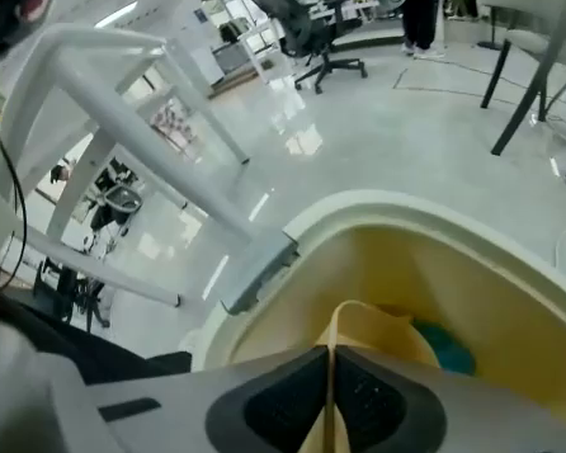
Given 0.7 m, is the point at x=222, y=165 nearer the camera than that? No
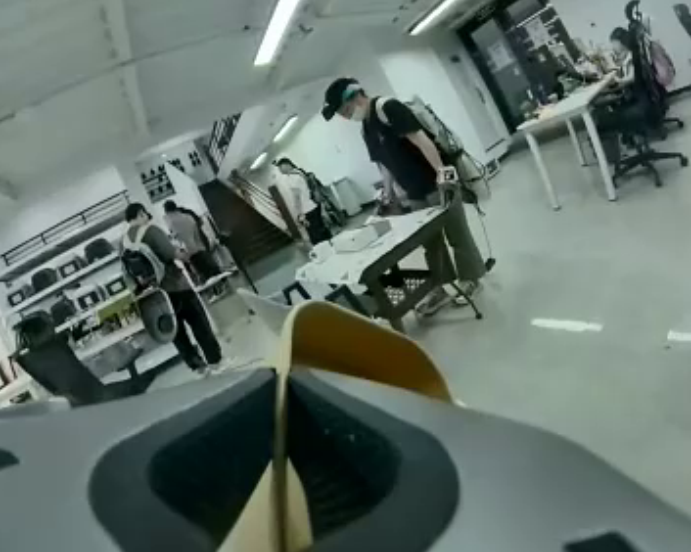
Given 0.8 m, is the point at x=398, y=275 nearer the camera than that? No
